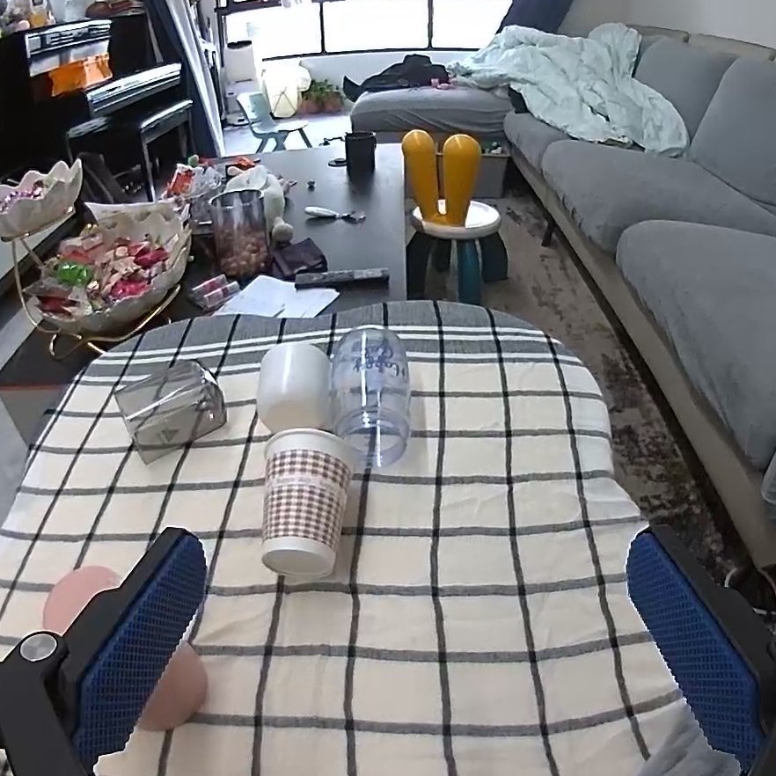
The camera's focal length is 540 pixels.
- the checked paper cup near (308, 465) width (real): 5.7 centimetres
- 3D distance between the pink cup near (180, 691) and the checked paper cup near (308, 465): 17.9 centimetres
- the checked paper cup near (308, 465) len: 10.9 centimetres
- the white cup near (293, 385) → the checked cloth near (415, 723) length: 28.7 centimetres
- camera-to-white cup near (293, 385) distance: 45.5 centimetres
